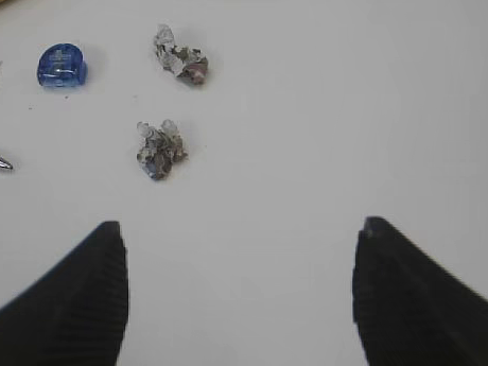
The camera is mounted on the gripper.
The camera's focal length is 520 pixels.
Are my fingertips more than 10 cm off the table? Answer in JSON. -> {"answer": true}
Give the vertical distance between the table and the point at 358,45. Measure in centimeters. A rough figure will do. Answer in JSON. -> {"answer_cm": 0}
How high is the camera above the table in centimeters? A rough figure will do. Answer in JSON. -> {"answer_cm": 34}
